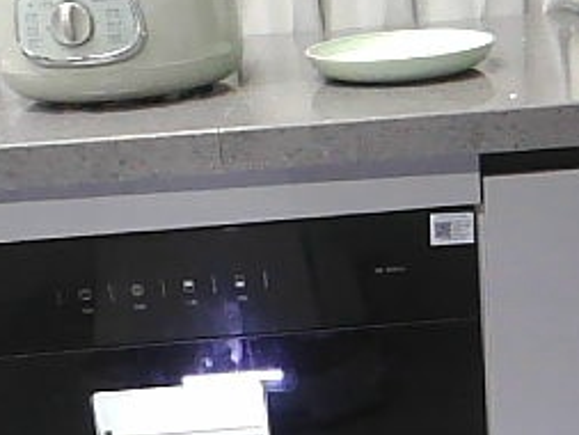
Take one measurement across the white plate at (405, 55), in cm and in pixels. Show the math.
Actual span ≈ 17.5 cm
Endpoints: (312, 61), (488, 50)
Span in pixels = √((488 - 312)² + (61 - 50)²) = 176 px
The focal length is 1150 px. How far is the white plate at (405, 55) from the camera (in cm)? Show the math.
Depth = focal length × actual span / span in pixels = 1150 × 17.5 / 176 = 114.3 cm
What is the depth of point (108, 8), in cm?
105.2
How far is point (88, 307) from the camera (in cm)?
105.9
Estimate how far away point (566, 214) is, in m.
1.036
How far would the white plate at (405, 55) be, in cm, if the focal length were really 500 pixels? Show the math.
Depth = focal length × actual span / span in pixels = 500 × 17.5 / 176 = 49.7 cm
